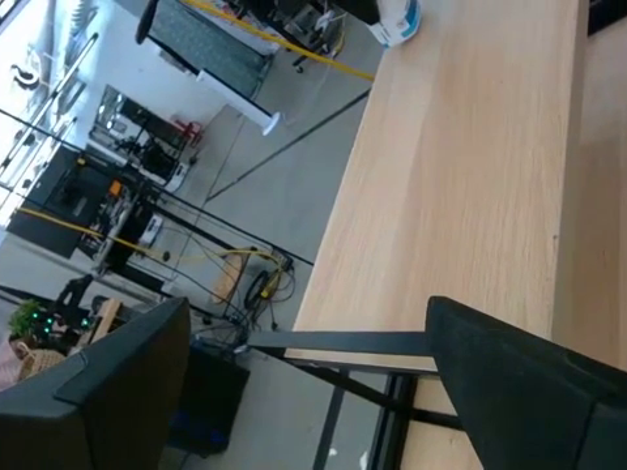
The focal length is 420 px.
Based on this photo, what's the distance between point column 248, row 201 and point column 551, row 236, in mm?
Best guess: 3790 mm.

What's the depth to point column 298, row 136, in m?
Its depth is about 3.667 m.

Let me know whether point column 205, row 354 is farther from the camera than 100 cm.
yes

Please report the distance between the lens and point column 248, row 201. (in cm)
Depth: 390.5 cm.

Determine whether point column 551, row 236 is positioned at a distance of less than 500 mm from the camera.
yes

